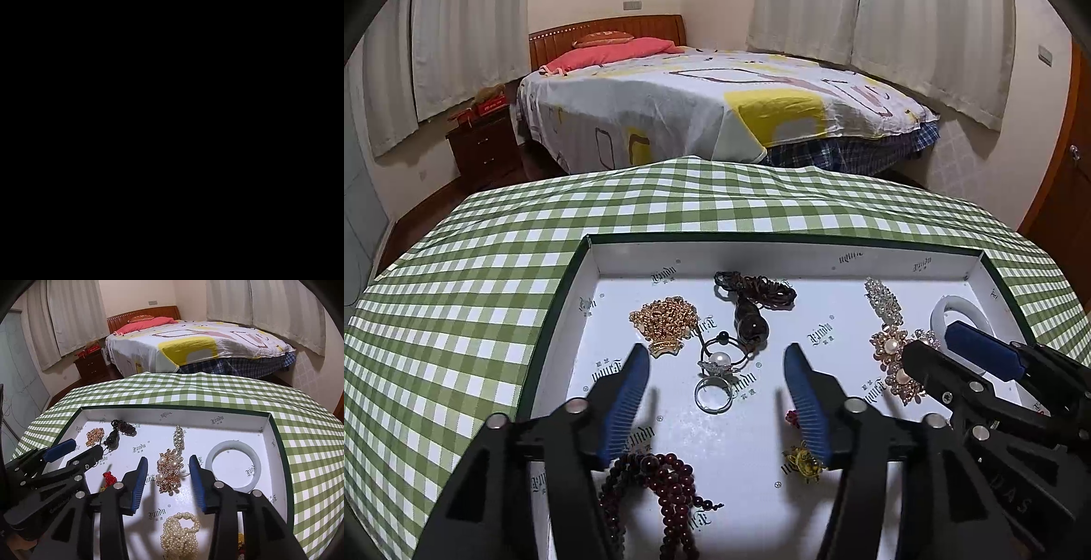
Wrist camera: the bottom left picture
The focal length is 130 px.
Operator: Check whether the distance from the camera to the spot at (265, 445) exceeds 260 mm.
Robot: Nope.
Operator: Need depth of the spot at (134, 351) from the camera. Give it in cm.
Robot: Depth: 50.6 cm.
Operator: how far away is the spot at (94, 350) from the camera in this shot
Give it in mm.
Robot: The spot at (94, 350) sits about 1467 mm away.
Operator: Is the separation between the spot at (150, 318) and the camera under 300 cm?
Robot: Yep.
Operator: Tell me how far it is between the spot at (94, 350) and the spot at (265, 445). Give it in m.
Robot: Just about 2.126 m.
